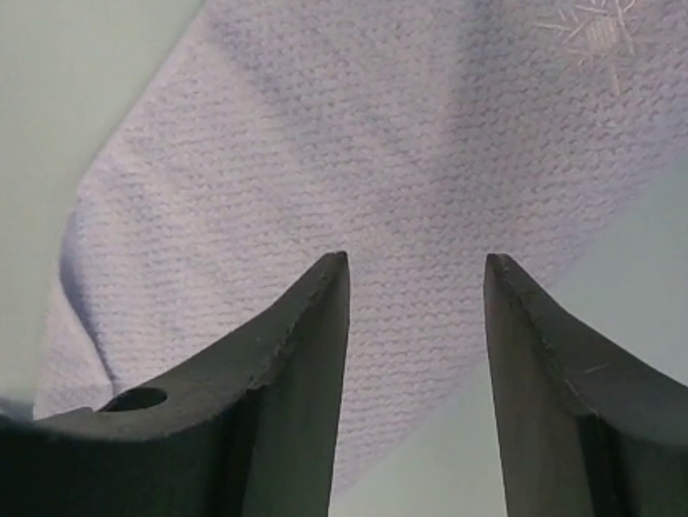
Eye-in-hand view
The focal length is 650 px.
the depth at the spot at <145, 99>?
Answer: Roughly 27.8 cm
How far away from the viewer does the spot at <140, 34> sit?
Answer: Roughly 27.5 cm
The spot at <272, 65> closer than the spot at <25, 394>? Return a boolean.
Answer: True
